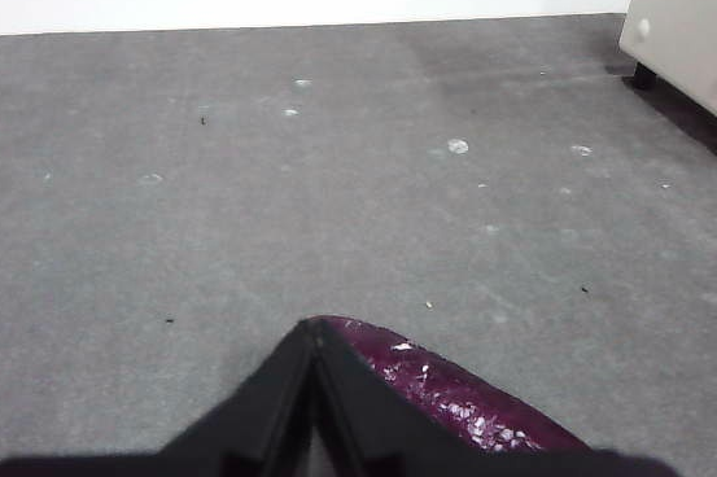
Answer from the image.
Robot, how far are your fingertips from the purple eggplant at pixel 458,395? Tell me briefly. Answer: It measures 10.6 centimetres.
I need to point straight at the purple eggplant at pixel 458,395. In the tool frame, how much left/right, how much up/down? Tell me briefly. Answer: Shift 5.1 centimetres right and 6.1 centimetres down.
